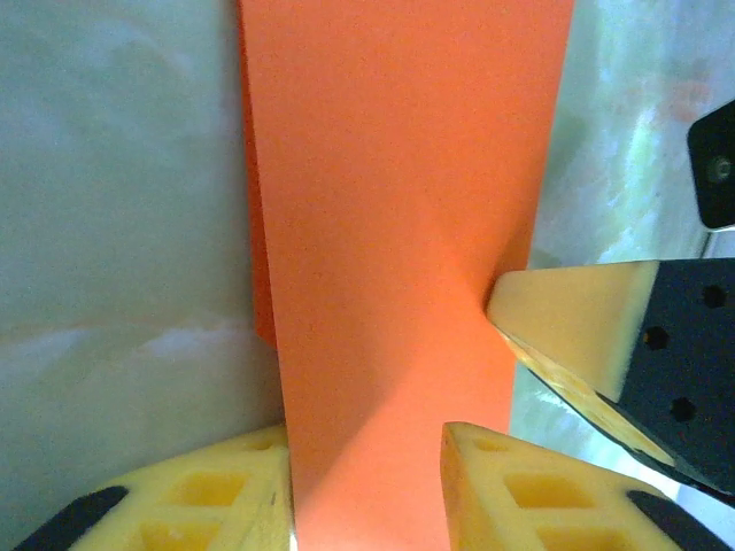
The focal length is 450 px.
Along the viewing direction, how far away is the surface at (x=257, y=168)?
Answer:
0.073 metres.
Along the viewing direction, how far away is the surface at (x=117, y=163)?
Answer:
0.059 metres.
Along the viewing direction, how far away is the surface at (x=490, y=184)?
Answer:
0.117 metres.
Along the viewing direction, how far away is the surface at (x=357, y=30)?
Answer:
0.079 metres.
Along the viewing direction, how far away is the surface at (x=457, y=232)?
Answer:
0.111 metres.
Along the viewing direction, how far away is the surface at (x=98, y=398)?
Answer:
0.065 metres.
